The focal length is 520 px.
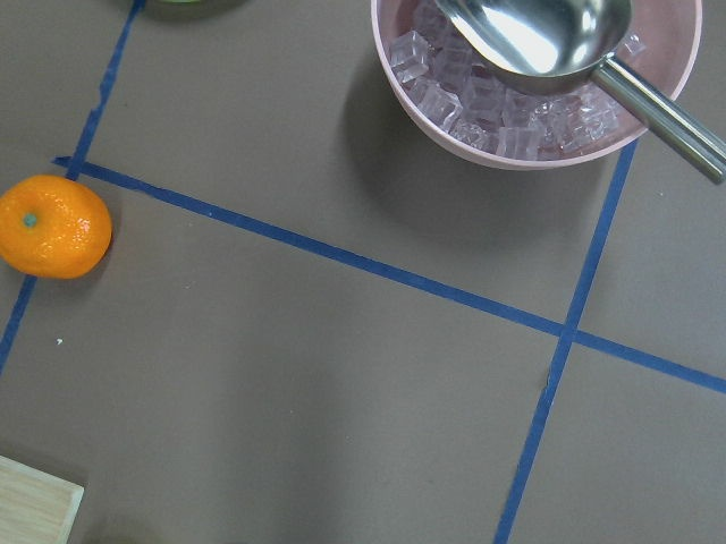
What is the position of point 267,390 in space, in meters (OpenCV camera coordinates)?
(-0.073, 0.091, 0.396)

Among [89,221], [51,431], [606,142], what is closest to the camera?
[606,142]

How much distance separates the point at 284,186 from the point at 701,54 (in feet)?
1.12

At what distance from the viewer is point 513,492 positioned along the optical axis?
390mm

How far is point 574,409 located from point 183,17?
0.43 metres

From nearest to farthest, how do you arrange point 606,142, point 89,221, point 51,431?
point 606,142 < point 89,221 < point 51,431

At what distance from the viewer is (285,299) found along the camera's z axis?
40.0 cm

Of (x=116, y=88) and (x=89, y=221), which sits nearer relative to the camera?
(x=89, y=221)

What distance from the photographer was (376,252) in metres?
0.40

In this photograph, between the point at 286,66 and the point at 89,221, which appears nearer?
the point at 89,221

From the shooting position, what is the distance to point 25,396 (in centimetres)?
39.8

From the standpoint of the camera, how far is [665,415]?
1.287 ft

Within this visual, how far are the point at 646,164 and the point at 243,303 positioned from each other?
0.33m

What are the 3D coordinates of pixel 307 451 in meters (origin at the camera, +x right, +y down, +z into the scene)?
(-0.042, 0.136, 0.394)

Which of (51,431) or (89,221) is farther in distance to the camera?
(51,431)

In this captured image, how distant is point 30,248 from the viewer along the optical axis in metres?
0.35

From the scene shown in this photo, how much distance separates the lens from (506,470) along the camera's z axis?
1.283 feet

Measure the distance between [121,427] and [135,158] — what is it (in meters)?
0.21

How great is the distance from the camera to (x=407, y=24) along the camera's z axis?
1.198ft

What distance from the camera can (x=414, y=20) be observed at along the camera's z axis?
365mm

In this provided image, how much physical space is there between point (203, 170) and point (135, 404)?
0.18 m

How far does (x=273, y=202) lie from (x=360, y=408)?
0.17m

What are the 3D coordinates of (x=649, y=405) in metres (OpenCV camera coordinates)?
(0.214, 0.101, 0.393)
